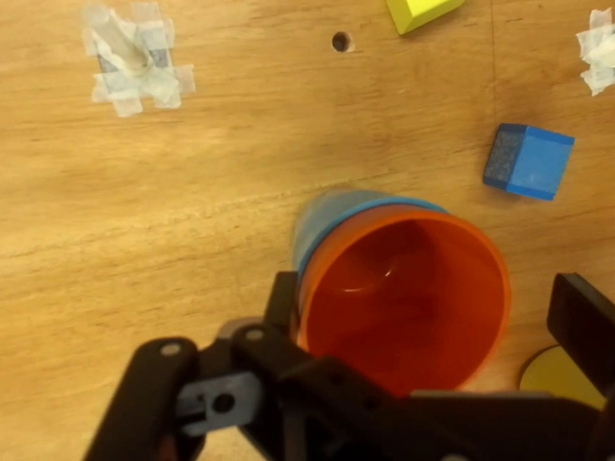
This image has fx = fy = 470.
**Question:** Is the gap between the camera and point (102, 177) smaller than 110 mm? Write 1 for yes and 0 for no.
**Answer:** 0

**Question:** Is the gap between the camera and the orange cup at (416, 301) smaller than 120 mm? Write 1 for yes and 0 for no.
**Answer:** 0

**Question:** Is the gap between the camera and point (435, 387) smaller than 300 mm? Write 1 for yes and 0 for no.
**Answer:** 1

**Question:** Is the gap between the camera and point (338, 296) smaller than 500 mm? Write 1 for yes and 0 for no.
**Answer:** 1

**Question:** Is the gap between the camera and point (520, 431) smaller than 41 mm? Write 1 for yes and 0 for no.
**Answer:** 0

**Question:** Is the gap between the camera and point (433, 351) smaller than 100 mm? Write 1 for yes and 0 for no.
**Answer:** 0

